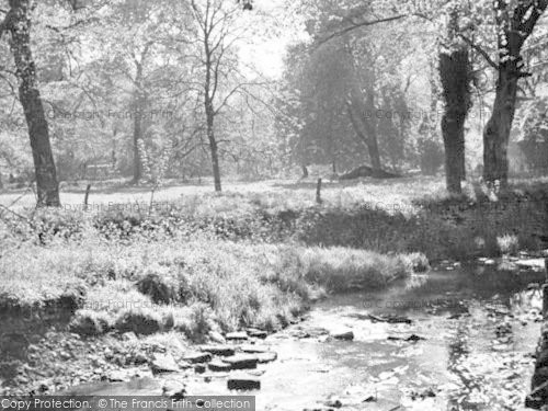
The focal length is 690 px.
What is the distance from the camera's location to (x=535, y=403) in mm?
6958

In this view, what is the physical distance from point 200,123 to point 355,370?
24530mm

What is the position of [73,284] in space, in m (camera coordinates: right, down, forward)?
(-3.56, 1.41, 12.31)

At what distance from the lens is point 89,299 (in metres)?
12.2

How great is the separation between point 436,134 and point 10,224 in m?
38.6

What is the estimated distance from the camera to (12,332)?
10.7m

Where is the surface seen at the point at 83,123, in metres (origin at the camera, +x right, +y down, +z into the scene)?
(-13.33, -5.76, 48.49)

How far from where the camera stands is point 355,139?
60383mm

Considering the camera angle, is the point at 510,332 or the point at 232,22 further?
the point at 232,22

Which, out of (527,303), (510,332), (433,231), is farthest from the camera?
(433,231)

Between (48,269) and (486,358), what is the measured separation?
801 cm

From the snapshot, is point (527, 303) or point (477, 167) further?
point (477, 167)

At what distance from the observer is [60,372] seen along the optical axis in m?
10.2

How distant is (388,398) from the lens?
874 cm

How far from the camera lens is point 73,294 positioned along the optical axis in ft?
39.3

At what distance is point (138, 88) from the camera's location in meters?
39.2

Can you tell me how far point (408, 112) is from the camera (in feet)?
192

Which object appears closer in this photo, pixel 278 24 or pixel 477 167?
pixel 278 24

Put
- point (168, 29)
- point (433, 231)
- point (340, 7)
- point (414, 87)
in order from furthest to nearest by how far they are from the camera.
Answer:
point (414, 87)
point (168, 29)
point (340, 7)
point (433, 231)

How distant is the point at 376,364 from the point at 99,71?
20275 mm

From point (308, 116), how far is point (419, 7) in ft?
109

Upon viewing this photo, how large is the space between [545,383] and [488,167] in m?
21.6

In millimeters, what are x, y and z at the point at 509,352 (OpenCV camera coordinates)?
(3569, 2230, 10384)
